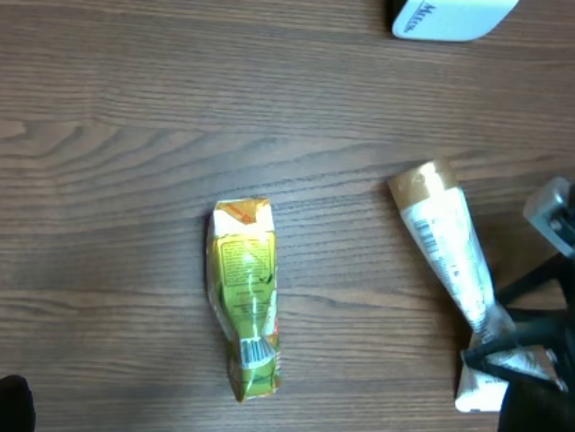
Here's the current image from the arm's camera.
- the tube at pixel [427, 190] forward offset from the jaw tips along the gripper's pointing direction: 240 mm
- the tube at pixel [427, 190] left-right relation to gripper: right
